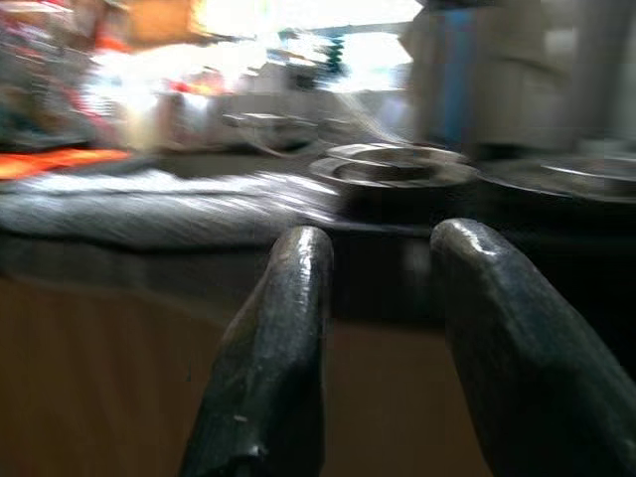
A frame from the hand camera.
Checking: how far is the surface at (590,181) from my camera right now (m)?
0.369 meters
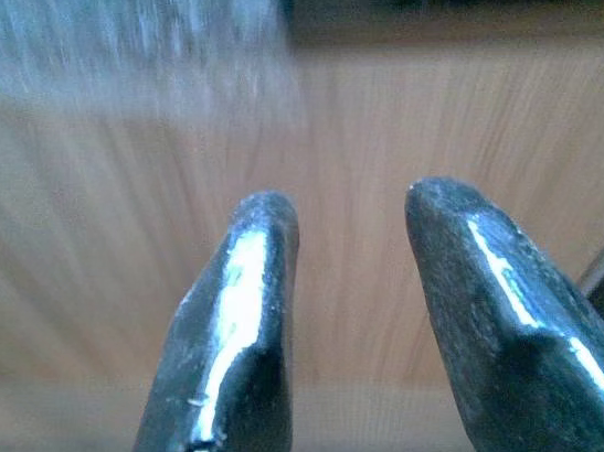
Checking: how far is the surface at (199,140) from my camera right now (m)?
0.267 meters
